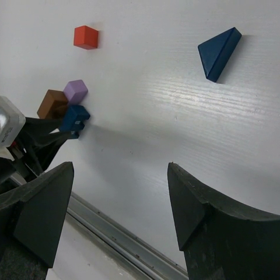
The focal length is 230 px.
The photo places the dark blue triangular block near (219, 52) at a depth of 24.5 cm.
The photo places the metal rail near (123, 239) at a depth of 38.9 cm.
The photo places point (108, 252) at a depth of 40.7 cm.
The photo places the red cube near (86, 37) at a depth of 37.2 cm.
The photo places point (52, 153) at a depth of 35.1 cm.
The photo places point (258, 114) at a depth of 25.2 cm.
